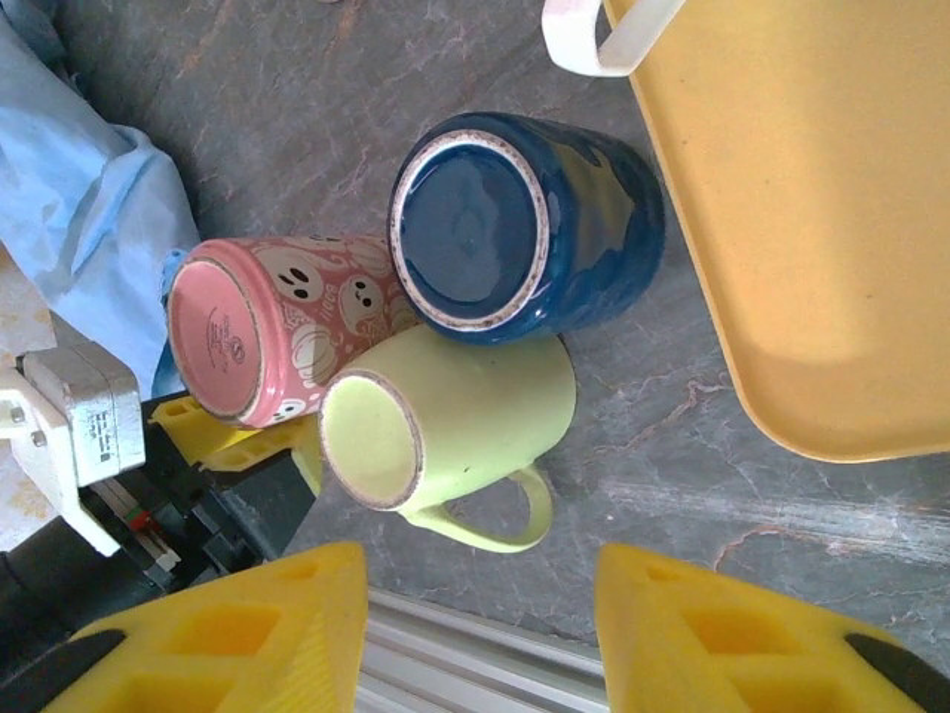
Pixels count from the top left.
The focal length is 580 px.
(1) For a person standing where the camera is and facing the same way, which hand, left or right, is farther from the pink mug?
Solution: right
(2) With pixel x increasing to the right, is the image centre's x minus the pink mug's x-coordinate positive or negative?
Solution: positive
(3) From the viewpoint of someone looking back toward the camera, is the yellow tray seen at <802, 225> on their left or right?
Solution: left
